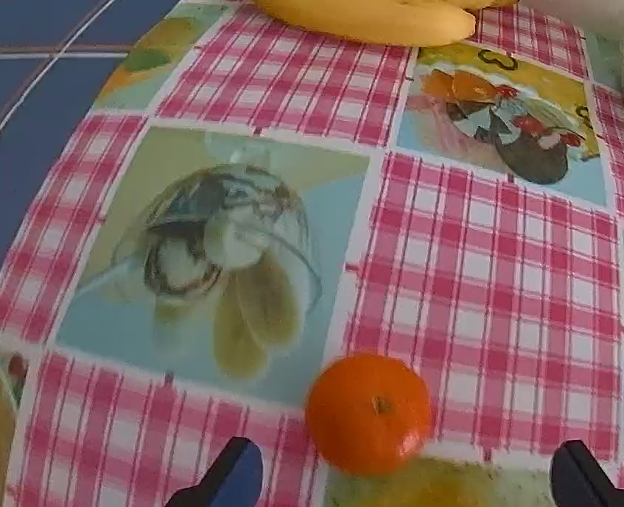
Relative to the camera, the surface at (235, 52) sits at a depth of 9.6 inches.
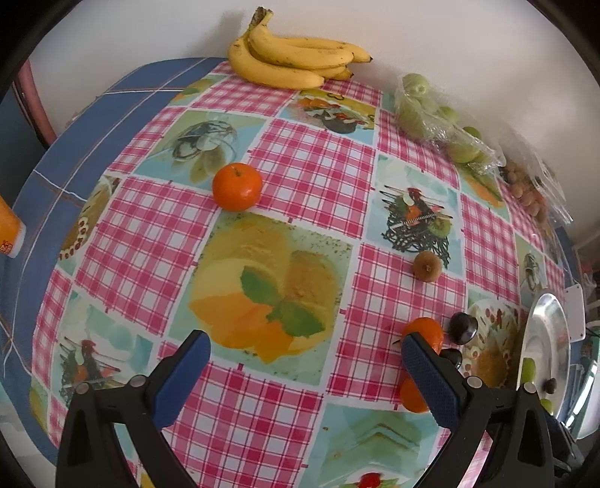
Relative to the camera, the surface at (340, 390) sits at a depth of 5.6 inches.
